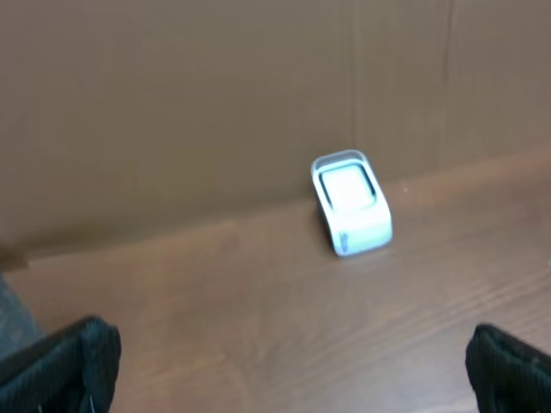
Q: Which has the larger depth value, point (x=274, y=290) or point (x=410, y=140)?
A: When point (x=274, y=290) and point (x=410, y=140) are compared by camera distance, the farther is point (x=410, y=140).
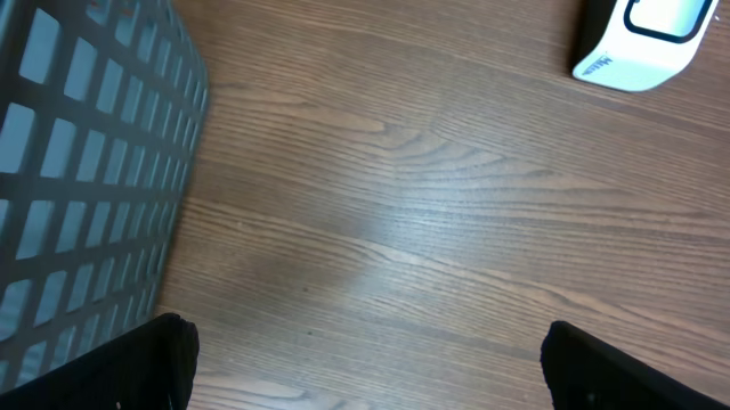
Q: Which has the larger depth value, point (x=66, y=79) or point (x=584, y=130)?
A: When point (x=66, y=79) and point (x=584, y=130) are compared by camera distance, the farther is point (x=584, y=130).
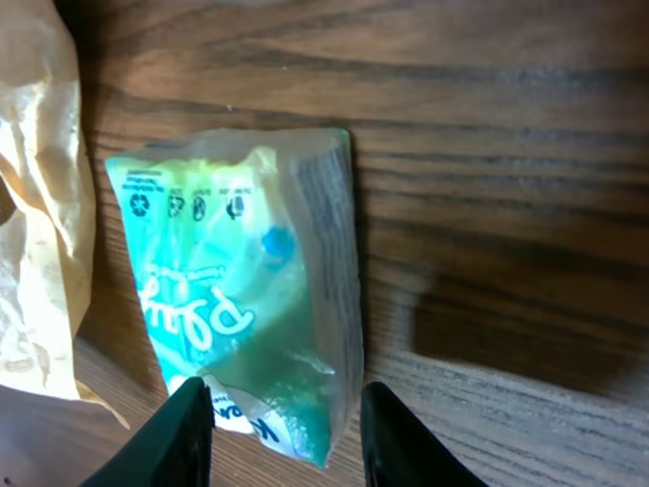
Q: Which has the larger depth value, point (x=526, y=22) or point (x=123, y=148)?
A: When point (x=526, y=22) and point (x=123, y=148) are compared by camera distance, the farther is point (x=123, y=148).
